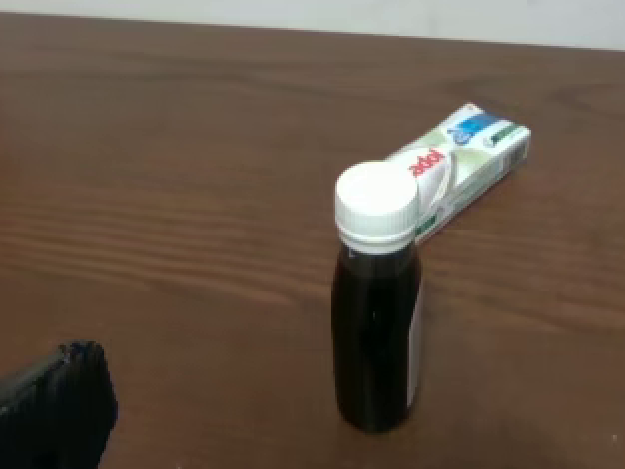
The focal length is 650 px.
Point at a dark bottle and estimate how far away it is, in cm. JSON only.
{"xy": [380, 266], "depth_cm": 23.4}
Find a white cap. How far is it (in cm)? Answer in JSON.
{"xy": [380, 206], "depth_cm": 22.6}
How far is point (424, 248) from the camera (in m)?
0.367
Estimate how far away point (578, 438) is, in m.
0.270
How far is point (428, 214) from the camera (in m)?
0.371
